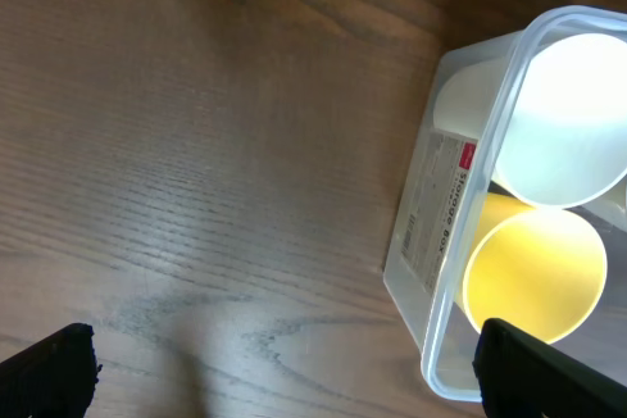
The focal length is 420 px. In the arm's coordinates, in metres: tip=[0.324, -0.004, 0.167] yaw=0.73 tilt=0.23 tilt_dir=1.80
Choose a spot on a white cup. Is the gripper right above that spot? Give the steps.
White cup: at (580, 125)
Where the gripper would land: (244, 179)
Offset right in the picture ≈ 0.154 m
Offset up in the picture ≈ 0.042 m
Picture right, in the arm's axes = (cos(yaw), sin(yaw)) = (cos(0.73), sin(0.73)) = (0.745, 0.667)
Picture up, in the arm's axes = (-sin(yaw), cos(yaw)) = (-0.667, 0.745)
Move = offset right × picture right + offset up × picture up = 0.154 × (0.745, 0.667) + 0.042 × (-0.667, 0.745) = (0.087, 0.134) m
New position = tip + move = (0.324, -0.004) + (0.087, 0.134) = (0.411, 0.130) m
Distance to move = √(0.087² + 0.134²) = 0.160 m
Lined up (within 0.02 m)? 0.160 ≥ 0.02, so no
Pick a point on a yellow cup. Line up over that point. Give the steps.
Yellow cup: at (537, 263)
Where the gripper would land: (244, 179)
Offset right in the picture ≈ 0.165 m
Offset up in the picture ≈ -0.039 m
Picture right, in the arm's axes = (cos(yaw), sin(yaw)) = (cos(0.73), sin(0.73)) = (0.745, 0.667)
Picture up, in the arm's axes = (-sin(yaw), cos(yaw)) = (-0.667, 0.745)
Move = offset right × picture right + offset up × picture up = 0.165 × (0.745, 0.667) + (-0.039) × (-0.667, 0.745) = (0.149, 0.081) m
New position = tip + move = (0.324, -0.004) + (0.149, 0.081) = (0.473, 0.077) m
Distance to move = √(0.149² + 0.081²) = 0.170 m
Already lined up (within 0.02 m)? 0.170 ≥ 0.02, so no
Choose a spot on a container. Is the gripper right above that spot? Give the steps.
Container: at (626, 341)
Where the gripper would land: (244, 179)
Offset right in the picture ≈ 0.307 m
Offset up in the picture ≈ -0.138 m
Picture right, in the arm's axes = (cos(yaw), sin(yaw)) = (cos(0.73), sin(0.73)) = (0.745, 0.667)
Picture up, in the arm's axes = (-sin(yaw), cos(yaw)) = (-0.667, 0.745)
Move = offset right × picture right + offset up × picture up = 0.307 × (0.745, 0.667) + (-0.138) × (-0.667, 0.745) = (0.321, 0.102) m
New position = tip + move = (0.324, -0.004) + (0.321, 0.102) = (0.645, 0.098) m
Distance to move = √(0.321² + 0.102²) = 0.337 m
Lined up (within 0.02 m)? 0.337 ≥ 0.02, so no
